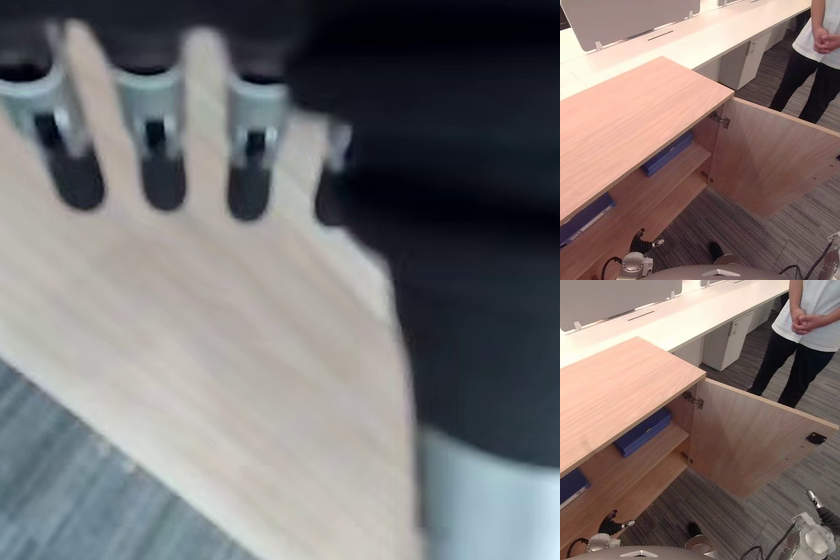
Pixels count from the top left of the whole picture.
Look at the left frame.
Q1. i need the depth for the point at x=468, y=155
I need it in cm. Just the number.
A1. 3.7

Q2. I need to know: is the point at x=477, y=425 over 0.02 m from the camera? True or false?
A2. True

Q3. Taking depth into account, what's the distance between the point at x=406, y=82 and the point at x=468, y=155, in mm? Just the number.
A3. 6

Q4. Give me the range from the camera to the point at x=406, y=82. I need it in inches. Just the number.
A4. 1.5

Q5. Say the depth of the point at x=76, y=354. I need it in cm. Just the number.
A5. 53.8

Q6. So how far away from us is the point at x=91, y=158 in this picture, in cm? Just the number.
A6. 13.5

